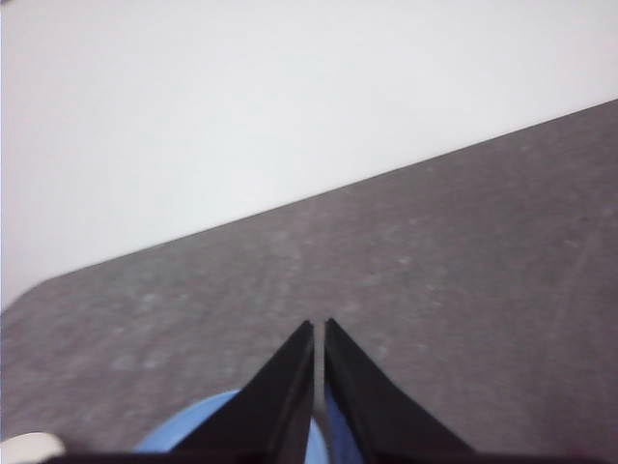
est. distance the surface at <411, 63> to the surface at <597, 222>	342 millimetres
est. distance the surface at <132, 34> to the surface at <115, 377>	493 millimetres
est. distance the surface at <561, 288> to the surface at <549, 306>	25 millimetres
camera-nearest of the surface at <33, 72> and the surface at <549, 306>	the surface at <549, 306>
the surface at <115, 377> depth beyond the surface at <561, 288>	146 millimetres
range to the surface at <132, 34>	661 millimetres
the surface at <597, 222> depth (from camera)	435 millimetres
